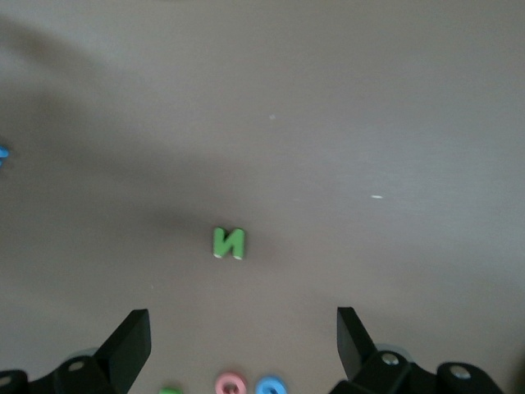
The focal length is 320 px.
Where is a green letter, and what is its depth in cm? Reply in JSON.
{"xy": [232, 242], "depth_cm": 33.1}
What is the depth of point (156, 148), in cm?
32.9
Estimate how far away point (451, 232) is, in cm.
32.6
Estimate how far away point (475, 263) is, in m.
0.328
